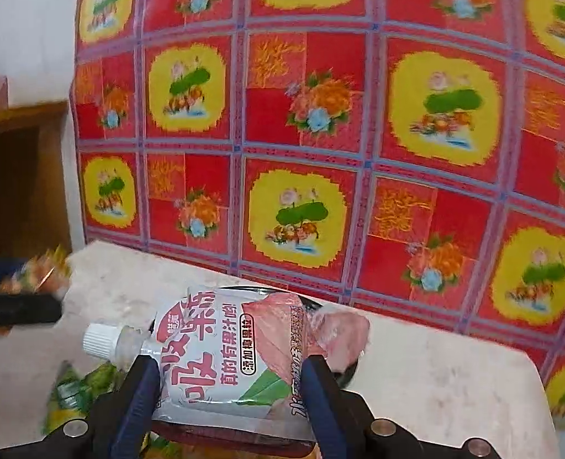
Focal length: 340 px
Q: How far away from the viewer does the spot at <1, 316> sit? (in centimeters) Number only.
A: 11.1
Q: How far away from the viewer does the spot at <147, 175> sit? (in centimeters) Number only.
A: 44.0
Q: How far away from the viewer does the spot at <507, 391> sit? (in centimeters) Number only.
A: 23.4
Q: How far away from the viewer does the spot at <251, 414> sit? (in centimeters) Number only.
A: 9.8
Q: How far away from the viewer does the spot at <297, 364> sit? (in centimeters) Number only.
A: 11.6
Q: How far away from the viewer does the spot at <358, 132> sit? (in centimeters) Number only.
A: 33.6
